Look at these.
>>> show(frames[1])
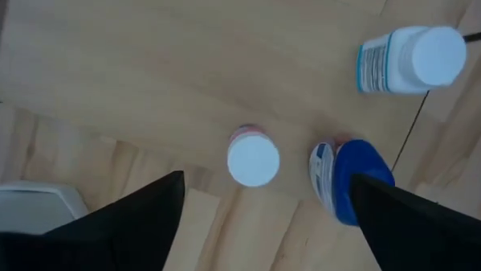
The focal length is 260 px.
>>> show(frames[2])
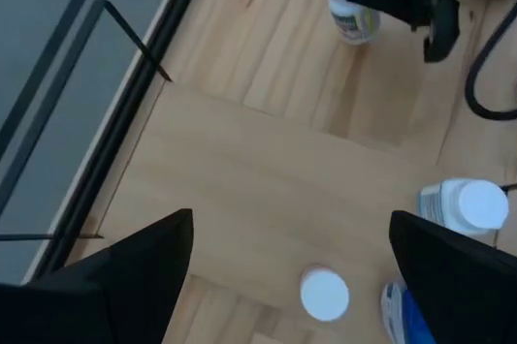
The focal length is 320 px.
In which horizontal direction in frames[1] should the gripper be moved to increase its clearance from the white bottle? left
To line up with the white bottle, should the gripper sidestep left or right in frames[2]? right
